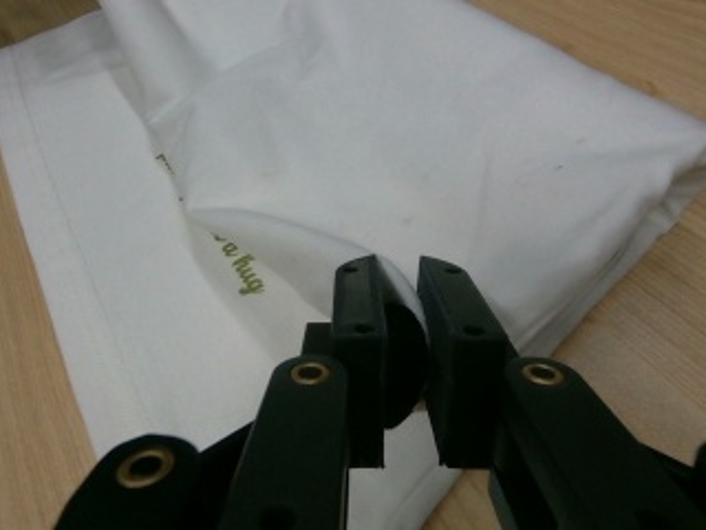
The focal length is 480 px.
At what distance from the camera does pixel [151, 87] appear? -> 22.0 cm
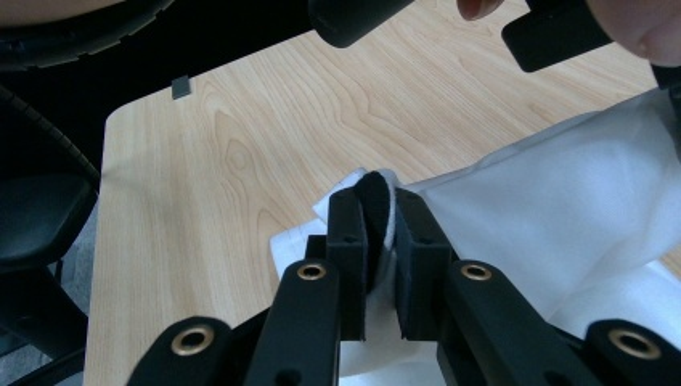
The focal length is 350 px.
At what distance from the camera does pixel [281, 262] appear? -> 22.1 cm
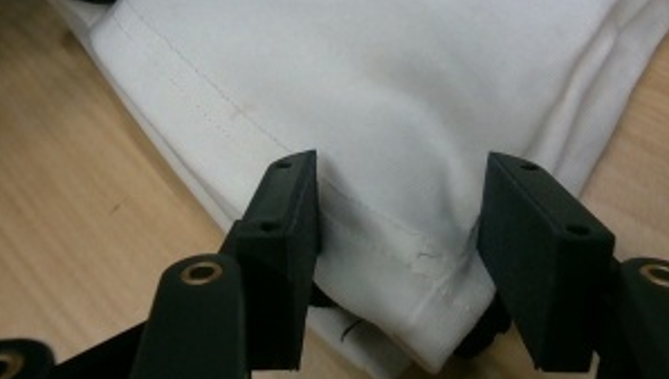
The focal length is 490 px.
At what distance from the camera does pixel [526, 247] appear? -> 7.5 cm
